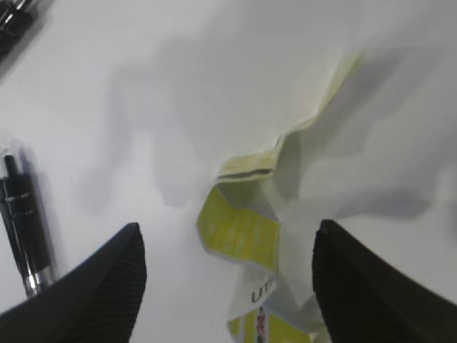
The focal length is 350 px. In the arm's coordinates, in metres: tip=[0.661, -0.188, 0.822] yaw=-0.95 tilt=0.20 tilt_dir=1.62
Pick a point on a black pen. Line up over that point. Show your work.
Black pen: at (18, 200)
Going straight down, the gripper lands at: (226, 231)
Offset right in the image ≈ -0.091 m
Offset up in the image ≈ -0.003 m
Image right, in the arm's axes = (cos(yaw), sin(yaw)) = (cos(-0.95), sin(-0.95)) = (0.582, -0.813)
Image up, in the arm's axes = (-sin(yaw), cos(yaw)) = (0.813, 0.582)
Move = offset right × image right + offset up × image up = -0.091 × (0.582, -0.813) + (-0.003) × (0.813, 0.582) = (-0.055, 0.072) m
Target = tip + move = (0.661, -0.188) + (-0.055, 0.072) = (0.606, -0.116) m
Distance to move = √((-0.055)² + 0.072²) = 0.091 m
Lined up to begin with (within 0.02 m)? 0.091 ≥ 0.02, so no
